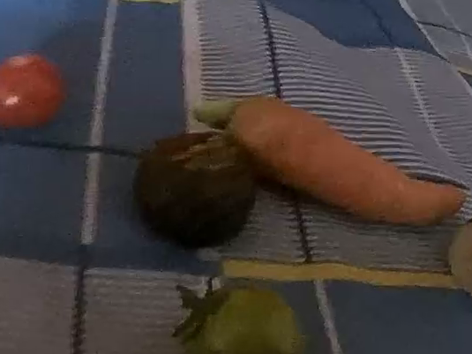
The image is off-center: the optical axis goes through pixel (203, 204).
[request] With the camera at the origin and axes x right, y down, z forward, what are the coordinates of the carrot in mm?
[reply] (51, -23, 192)
